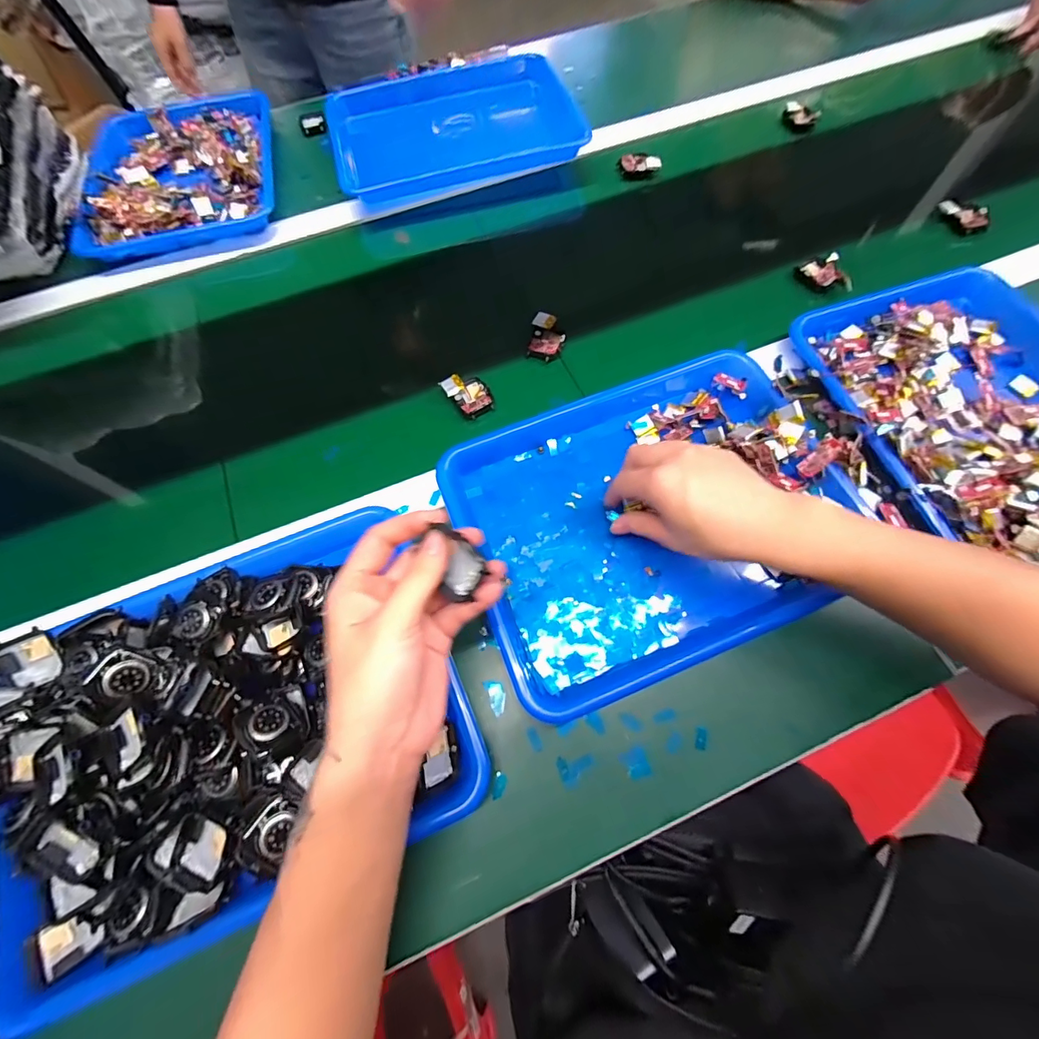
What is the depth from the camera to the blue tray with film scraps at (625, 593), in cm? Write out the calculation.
Opposite edges: (451, 521), (781, 397)
True size across the line of sight ~ 31.0 cm
Size in the image = sqrt((781 - 451)**2 + (521 - 397)**2) = 353 px
Focal length ~ 440 px
Depth = focal length * true size / size in the image = 440 * 31.0 / 353 = 38.6 cm
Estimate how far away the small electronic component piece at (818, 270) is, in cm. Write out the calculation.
Opposite edges: (793, 274), (840, 257)
True size across the line of sight ~ 5.8 cm
Size in the image = sqrt((840 - 793)**2 + (274 - 257)**2) = 50 px
Depth = focal length * true size / size in the image = 440 * 5.8 / 50 = 51.0 cm
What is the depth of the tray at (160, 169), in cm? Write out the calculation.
Opposite edges: (73, 221), (274, 180)
True size across the line of sight ~ 29.1 cm
Size in the image = sqrt((274 - 73)**2 + (221 - 180)**2) = 205 px
Depth = focal length * true size / size in the image = 440 * 29.1 / 205 = 62.5 cm
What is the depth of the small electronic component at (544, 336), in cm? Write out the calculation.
Opposite edges: (545, 312), (545, 362)
True size across the line of sight ~ 5.6 cm
Size in the image = 362 - 312 = 50 px
Depth = focal length * true size / size in the image = 440 * 5.6 / 50 = 49.3 cm
